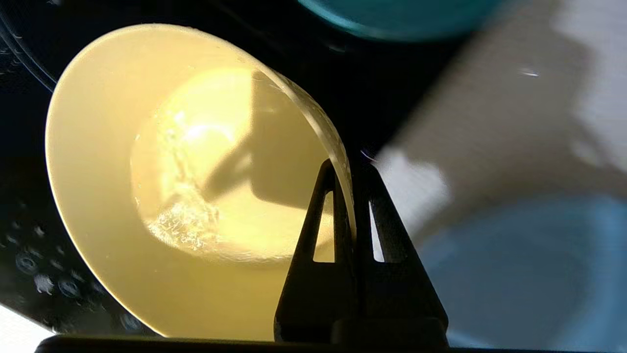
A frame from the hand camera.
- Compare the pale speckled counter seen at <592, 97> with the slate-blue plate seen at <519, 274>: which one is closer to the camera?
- The pale speckled counter
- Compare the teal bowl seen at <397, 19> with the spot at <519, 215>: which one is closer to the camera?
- The teal bowl seen at <397, 19>
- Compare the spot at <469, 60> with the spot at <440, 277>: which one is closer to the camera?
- The spot at <469, 60>
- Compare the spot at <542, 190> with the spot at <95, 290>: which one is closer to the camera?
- The spot at <542, 190>
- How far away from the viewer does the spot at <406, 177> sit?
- 0.176 metres
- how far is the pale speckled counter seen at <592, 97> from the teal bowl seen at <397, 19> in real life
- 0.110 metres
